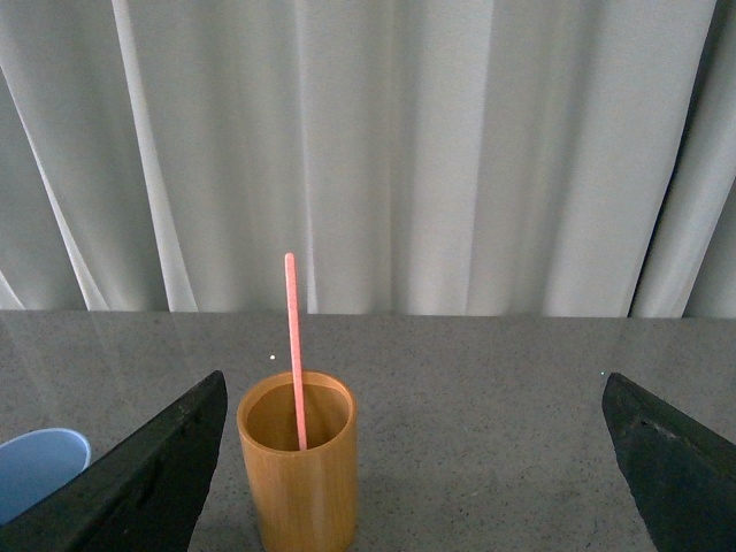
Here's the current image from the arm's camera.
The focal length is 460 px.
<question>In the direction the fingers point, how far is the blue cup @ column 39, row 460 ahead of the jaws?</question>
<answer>140 mm</answer>
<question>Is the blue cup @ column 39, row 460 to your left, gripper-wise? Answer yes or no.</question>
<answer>yes</answer>
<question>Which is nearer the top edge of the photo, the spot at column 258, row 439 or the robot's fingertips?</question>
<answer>the robot's fingertips</answer>
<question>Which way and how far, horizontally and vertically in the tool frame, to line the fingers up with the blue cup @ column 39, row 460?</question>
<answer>244 mm left and 203 mm down</answer>
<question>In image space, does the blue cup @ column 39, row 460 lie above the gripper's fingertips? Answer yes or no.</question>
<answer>no</answer>
